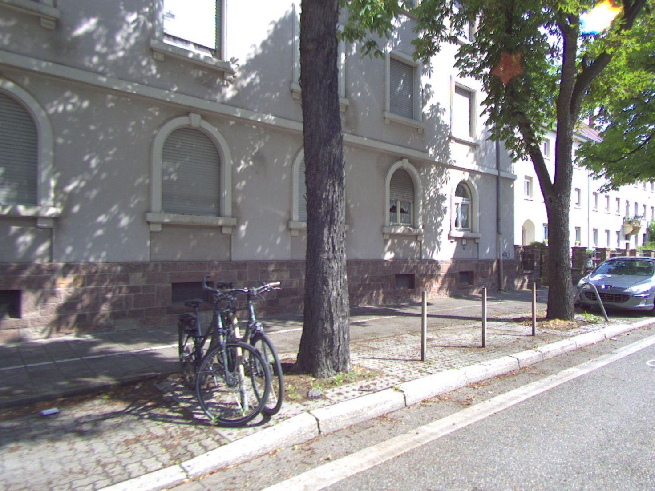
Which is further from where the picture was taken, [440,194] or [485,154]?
[485,154]

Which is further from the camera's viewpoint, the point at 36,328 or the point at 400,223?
the point at 400,223

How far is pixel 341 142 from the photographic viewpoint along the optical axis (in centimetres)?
504

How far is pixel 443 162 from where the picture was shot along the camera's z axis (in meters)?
13.4

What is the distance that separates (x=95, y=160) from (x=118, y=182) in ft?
1.53

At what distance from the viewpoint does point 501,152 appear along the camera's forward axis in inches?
610

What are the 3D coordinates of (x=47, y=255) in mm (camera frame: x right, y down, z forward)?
(-4354, 143, 6961)

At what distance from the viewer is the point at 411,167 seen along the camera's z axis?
489 inches

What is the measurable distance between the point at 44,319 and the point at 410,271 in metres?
8.64

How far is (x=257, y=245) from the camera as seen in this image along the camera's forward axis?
9.33 m

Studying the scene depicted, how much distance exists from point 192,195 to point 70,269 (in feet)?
8.01

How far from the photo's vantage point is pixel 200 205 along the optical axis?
340 inches

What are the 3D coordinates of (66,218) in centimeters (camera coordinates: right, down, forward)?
(-415, -41, 712)

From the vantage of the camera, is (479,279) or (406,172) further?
(479,279)

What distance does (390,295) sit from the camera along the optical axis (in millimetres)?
11776

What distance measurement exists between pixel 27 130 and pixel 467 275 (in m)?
12.2

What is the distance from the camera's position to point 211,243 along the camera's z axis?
8.69 m

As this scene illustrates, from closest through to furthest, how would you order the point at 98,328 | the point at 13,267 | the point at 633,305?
the point at 13,267
the point at 98,328
the point at 633,305

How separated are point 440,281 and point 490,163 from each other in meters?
4.74

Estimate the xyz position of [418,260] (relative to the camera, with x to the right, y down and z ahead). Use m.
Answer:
(2.59, 0.42, 12.54)

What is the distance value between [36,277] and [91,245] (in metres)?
0.89

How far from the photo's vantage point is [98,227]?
7.41 metres

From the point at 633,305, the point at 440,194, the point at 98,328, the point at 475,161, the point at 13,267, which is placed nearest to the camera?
the point at 13,267
